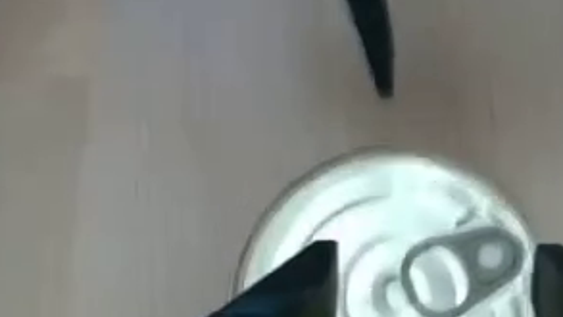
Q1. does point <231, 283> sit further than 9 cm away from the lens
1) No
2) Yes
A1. 2) Yes

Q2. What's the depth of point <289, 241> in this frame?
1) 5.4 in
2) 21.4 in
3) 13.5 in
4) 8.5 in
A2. 4) 8.5 in

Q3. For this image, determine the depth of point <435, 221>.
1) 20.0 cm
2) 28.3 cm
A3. 1) 20.0 cm

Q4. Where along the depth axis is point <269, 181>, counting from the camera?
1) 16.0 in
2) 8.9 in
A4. 2) 8.9 in

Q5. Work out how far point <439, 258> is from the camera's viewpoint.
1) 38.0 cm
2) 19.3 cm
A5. 2) 19.3 cm

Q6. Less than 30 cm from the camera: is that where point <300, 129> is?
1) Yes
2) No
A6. 1) Yes

